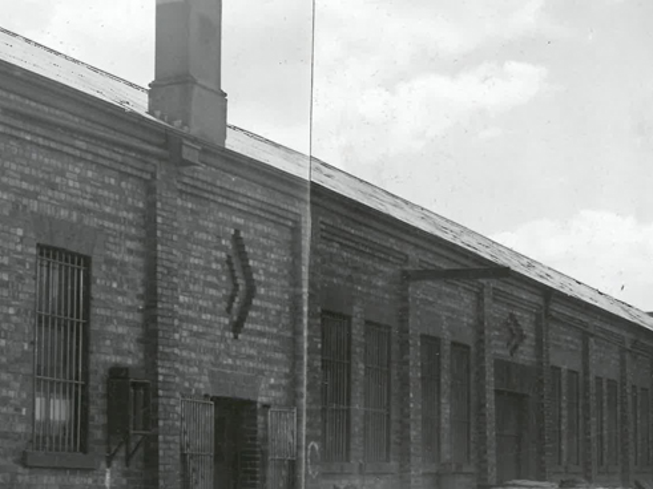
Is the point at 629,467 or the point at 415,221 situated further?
the point at 629,467

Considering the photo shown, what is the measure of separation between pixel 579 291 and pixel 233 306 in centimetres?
1681

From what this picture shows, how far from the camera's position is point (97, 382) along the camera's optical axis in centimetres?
1479

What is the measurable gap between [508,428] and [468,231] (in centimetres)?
445

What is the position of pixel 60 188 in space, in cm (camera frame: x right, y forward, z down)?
(-269, 1420, -57)

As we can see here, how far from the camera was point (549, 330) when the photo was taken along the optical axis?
96.3ft

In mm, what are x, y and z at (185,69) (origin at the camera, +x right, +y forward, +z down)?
(-1727, 17287, -2143)

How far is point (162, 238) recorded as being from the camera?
1593cm

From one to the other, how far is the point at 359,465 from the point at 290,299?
10.1ft

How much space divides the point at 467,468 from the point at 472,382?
1.55 m

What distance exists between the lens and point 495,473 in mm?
26388

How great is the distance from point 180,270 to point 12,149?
3.39 meters

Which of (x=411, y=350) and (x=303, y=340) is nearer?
(x=303, y=340)

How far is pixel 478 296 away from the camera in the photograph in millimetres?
25888

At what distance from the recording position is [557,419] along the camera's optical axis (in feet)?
97.2

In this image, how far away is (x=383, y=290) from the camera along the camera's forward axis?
21.9 m

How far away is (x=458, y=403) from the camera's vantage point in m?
25.1

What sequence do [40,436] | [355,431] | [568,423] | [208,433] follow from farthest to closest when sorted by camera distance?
[568,423] → [355,431] → [208,433] → [40,436]

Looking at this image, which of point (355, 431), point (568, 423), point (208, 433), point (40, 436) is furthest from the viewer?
point (568, 423)

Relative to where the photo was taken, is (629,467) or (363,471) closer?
(363,471)

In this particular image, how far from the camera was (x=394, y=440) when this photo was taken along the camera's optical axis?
2213 centimetres

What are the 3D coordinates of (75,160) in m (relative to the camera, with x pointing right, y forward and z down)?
(-2.58, 14.47, -0.87)

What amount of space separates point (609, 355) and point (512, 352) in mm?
6831
